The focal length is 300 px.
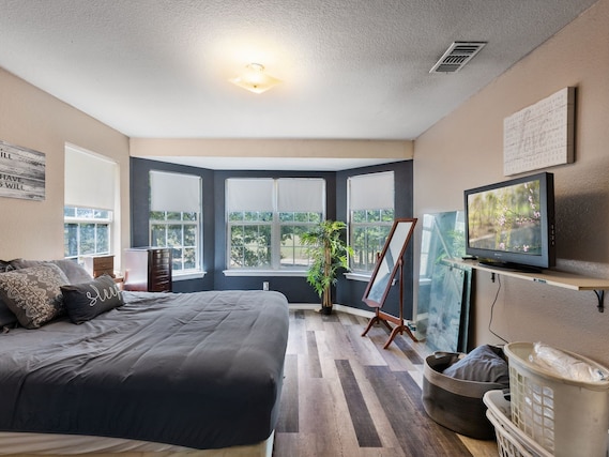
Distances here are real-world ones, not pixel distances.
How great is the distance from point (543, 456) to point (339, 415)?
3.69 ft

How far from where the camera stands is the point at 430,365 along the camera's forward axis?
90.6 inches

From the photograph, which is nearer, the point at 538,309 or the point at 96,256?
the point at 538,309

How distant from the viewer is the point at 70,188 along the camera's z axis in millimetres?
3066

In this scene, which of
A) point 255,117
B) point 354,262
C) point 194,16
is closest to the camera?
point 194,16

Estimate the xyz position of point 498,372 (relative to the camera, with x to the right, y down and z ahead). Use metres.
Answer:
(1.24, 0.93, 1.96)

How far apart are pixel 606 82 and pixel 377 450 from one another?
2341mm

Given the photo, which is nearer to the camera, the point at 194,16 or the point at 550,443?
the point at 550,443

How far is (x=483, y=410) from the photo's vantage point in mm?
1874

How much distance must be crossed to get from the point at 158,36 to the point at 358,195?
135 inches

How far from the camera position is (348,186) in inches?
190

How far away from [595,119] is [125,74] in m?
3.13

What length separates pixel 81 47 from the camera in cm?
202

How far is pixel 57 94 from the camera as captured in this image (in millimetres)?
2744

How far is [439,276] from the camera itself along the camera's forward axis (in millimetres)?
3296

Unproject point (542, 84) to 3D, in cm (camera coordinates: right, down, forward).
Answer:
(154, -94, 199)

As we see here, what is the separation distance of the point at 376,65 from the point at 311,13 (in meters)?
0.75

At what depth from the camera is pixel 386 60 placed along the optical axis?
2.20m

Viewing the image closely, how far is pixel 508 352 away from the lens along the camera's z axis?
1.63 m

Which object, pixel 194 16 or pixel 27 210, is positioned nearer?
pixel 194 16

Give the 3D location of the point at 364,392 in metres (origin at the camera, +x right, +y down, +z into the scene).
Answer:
(0.47, 1.30, 2.40)

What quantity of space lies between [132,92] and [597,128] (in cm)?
336

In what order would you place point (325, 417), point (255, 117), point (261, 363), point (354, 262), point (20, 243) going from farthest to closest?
point (354, 262), point (255, 117), point (20, 243), point (325, 417), point (261, 363)
